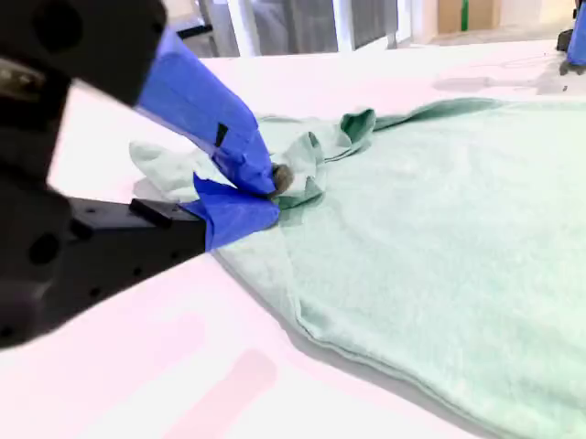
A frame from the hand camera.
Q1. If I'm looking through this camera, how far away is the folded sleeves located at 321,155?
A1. 13.7 centimeters

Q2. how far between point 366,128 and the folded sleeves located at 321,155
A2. 2.4 centimeters

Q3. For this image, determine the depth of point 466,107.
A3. 15.2 centimeters

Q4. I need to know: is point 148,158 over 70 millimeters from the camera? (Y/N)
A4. Y

